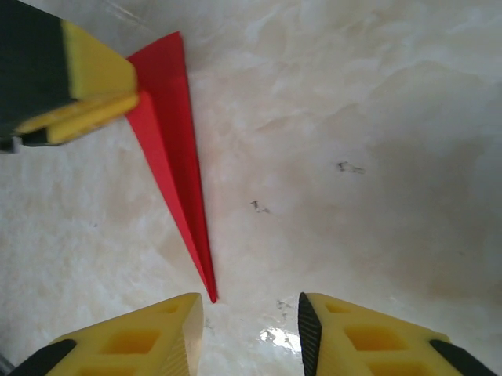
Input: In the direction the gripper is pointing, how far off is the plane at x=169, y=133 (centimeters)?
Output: 14.2
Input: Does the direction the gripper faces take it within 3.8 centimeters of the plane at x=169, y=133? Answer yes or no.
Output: no
